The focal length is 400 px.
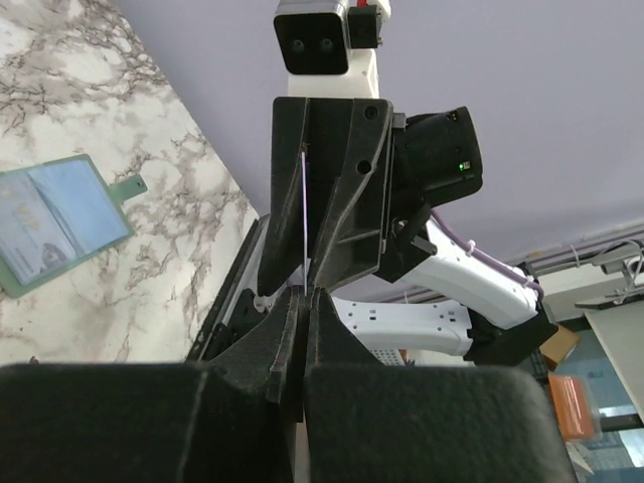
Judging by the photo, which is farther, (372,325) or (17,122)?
(372,325)

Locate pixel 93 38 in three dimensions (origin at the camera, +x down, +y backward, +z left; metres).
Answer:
(-0.273, -0.513, 0.306)

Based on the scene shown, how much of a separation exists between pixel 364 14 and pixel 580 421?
2486 millimetres

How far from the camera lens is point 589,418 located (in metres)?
2.047

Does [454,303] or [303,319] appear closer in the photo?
[303,319]

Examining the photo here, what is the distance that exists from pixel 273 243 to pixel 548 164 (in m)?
0.659

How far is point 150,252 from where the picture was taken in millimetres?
493

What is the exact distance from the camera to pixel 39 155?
39.8 centimetres

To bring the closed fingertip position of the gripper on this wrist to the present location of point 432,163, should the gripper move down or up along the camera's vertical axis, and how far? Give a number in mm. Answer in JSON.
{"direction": "up", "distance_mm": 82}

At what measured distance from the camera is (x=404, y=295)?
860 millimetres

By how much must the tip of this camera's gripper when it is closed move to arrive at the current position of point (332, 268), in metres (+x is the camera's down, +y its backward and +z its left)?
(-0.008, -0.054, -0.010)

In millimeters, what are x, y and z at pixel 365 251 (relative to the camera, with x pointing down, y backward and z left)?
(3, -246, -25)

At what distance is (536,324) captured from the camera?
45.2 centimetres

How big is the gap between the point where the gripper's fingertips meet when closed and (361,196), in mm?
105

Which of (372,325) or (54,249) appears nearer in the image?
(54,249)

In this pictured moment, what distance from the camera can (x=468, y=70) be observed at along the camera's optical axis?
60.2 centimetres

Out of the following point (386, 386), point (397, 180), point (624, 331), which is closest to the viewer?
point (386, 386)

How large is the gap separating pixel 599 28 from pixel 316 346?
694 millimetres

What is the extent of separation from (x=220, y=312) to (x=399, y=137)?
390mm

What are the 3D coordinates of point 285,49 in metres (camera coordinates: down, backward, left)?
(-0.120, -0.238, 0.024)

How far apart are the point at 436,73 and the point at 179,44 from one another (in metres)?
0.409

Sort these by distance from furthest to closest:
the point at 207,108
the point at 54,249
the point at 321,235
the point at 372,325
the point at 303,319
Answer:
the point at 207,108 > the point at 372,325 > the point at 54,249 > the point at 321,235 > the point at 303,319

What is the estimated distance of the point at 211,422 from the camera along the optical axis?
0.142 ft

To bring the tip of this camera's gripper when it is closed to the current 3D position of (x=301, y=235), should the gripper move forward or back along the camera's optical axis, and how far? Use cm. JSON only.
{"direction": "forward", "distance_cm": 5.0}

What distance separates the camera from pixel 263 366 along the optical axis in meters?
0.077

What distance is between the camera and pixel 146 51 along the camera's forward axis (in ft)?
1.999

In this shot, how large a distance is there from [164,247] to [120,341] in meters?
0.142
